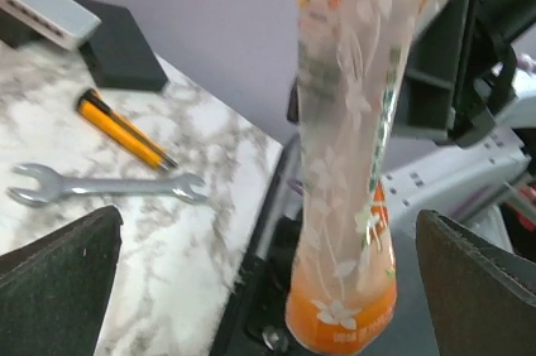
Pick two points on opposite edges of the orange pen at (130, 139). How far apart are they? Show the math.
Actual span ≈ 13.1 cm
Opposite edges: (80, 96), (165, 170)
Span in pixels = √((165 - 80)² + (170 - 96)²) = 113 px
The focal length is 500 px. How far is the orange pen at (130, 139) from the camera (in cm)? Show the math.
Distance = focal length · actual span / span in pixels = 500 · 13.1 / 113 = 58.0 cm
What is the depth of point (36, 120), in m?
0.534
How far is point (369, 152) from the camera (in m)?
0.152
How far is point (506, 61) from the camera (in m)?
0.372
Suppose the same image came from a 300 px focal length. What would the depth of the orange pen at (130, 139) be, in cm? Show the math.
Distance = focal length · actual span / span in pixels = 300 · 13.1 / 113 = 34.8 cm
